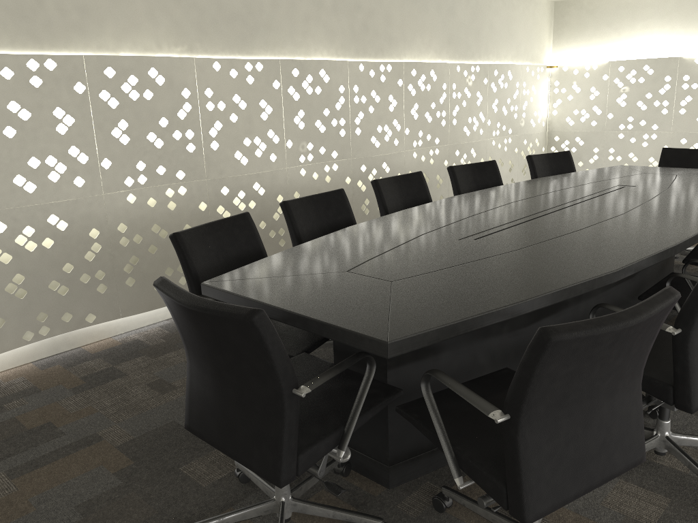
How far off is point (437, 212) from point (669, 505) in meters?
1.45

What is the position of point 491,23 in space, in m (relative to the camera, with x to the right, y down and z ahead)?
(1.26, -2.10, 5.33)

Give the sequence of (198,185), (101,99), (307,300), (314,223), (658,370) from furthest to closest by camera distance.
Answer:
(198,185) > (101,99) > (314,223) > (658,370) > (307,300)

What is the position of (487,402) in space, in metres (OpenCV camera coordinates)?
(0.29, 0.29, 1.27)

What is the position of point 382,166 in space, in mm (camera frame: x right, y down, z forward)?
(243, -699, 4443)

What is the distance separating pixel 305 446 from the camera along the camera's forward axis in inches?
57.2

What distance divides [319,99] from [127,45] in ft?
4.20

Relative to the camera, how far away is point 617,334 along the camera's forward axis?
3.86 ft

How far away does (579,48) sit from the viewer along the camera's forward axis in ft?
19.8

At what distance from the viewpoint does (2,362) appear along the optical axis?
2.82 meters

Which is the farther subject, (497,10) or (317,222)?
(497,10)

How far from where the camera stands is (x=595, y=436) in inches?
51.6

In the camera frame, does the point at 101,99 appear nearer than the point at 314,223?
No

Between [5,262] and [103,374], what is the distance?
682 mm

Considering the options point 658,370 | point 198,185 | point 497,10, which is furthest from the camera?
point 497,10

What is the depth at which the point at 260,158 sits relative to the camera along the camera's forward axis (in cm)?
362

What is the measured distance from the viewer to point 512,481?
49.3 inches

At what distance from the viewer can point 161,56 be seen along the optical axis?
10.3 ft

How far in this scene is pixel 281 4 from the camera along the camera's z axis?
3.65 metres

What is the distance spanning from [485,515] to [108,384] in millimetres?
1757

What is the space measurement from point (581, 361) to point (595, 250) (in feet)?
3.03

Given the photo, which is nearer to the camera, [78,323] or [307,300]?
[307,300]

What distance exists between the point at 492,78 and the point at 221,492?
4510 mm
